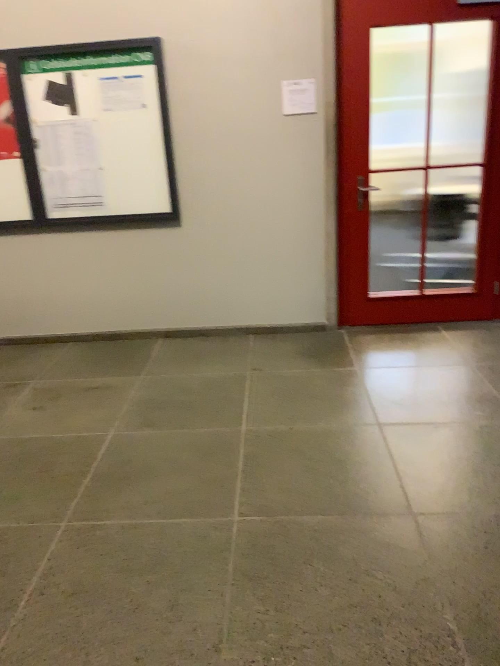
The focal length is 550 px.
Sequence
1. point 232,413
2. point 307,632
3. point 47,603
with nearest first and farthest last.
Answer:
point 307,632 < point 47,603 < point 232,413

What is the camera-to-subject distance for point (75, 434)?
9.24 feet

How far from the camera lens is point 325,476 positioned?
2354 mm

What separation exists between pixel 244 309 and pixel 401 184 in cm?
139

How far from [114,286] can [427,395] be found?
2298mm

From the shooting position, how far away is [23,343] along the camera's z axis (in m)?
4.14

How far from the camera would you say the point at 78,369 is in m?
3.61

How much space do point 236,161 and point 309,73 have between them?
72 cm

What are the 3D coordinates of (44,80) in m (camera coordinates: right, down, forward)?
(-1.32, -1.59, 3.58)

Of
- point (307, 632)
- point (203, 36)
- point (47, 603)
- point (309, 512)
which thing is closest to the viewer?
point (307, 632)

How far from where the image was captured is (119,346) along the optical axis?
396 cm

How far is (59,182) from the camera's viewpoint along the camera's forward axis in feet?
12.4

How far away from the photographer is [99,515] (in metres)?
2.19

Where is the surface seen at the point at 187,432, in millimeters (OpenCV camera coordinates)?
(-307, 531, 2768)

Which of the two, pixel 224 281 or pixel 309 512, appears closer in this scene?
pixel 309 512

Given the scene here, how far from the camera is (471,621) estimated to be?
162 centimetres

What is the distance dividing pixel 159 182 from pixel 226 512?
2.40 m

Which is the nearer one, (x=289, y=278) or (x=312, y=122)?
(x=312, y=122)

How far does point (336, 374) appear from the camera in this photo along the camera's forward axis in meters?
3.30

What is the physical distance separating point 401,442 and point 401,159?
6.74 ft

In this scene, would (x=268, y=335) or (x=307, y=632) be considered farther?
(x=268, y=335)

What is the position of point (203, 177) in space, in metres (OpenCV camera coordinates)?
(-0.31, -1.01, 3.77)

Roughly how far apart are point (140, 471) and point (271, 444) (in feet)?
1.99
